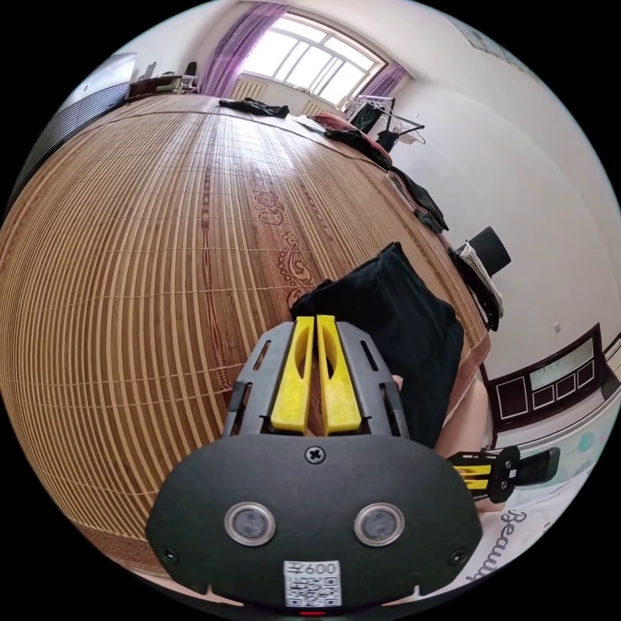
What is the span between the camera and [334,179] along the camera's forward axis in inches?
19.21

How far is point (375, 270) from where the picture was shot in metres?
0.300

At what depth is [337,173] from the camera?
53.3cm

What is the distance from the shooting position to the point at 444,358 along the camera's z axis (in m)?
0.340

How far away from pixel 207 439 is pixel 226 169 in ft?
1.439

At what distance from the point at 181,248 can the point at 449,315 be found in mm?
576

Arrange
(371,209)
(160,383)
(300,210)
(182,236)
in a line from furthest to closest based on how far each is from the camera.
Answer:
(371,209)
(300,210)
(182,236)
(160,383)

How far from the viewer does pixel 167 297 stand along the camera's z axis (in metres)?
0.150

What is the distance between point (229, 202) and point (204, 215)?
5.5cm

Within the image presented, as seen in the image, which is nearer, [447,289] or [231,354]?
[231,354]

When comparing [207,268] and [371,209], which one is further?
[371,209]

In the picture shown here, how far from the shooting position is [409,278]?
0.377 m

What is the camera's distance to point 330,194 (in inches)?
16.48

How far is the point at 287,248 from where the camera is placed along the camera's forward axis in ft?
0.845

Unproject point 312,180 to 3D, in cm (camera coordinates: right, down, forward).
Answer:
(-0.6, -36.3, 40.6)

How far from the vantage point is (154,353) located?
0.127 metres

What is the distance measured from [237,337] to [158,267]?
12.4 centimetres

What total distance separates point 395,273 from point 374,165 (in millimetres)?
1010

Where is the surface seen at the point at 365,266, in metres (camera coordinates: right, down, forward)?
(0.093, -0.091, 0.315)

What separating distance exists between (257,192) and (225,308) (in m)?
0.244

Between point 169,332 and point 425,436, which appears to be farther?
point 425,436

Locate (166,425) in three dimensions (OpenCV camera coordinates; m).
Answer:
(-0.128, 0.095, 0.109)

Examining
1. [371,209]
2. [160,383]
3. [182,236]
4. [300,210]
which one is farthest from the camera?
[371,209]
